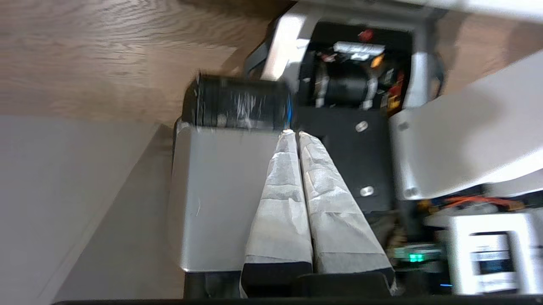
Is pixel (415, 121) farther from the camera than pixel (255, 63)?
no
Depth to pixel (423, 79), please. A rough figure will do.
0.75 metres
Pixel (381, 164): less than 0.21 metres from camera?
no
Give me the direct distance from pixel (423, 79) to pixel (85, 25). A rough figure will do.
0.97 metres
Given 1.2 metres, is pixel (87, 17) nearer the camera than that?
yes
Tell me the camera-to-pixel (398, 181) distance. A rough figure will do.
0.40 metres
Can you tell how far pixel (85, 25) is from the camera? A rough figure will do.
0.80 metres
